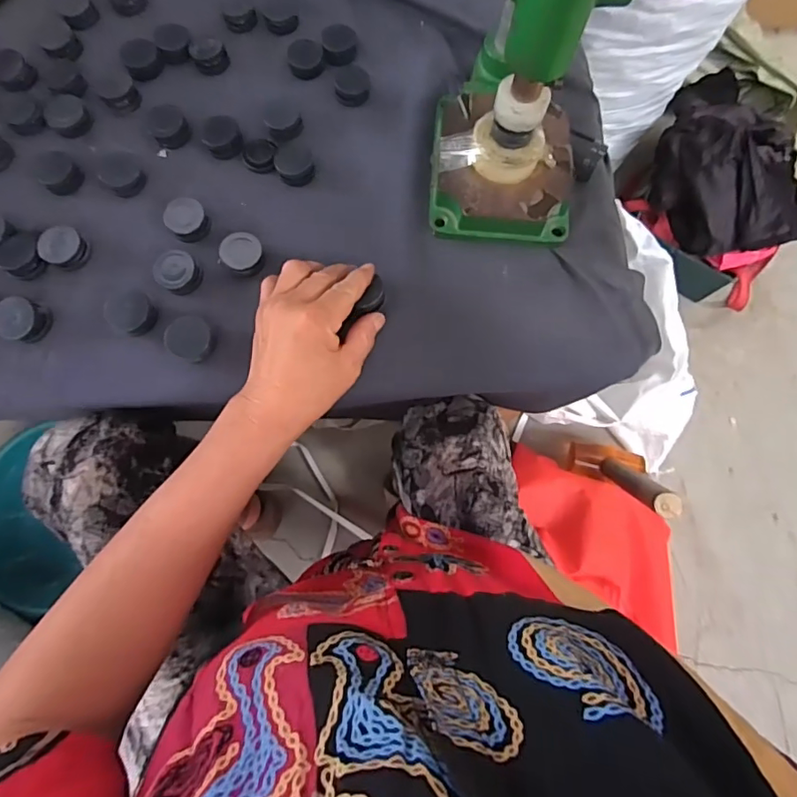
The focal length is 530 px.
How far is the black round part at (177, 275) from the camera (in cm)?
42.1
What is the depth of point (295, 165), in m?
0.46
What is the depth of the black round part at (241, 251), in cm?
42.1
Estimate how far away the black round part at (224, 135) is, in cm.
47.3
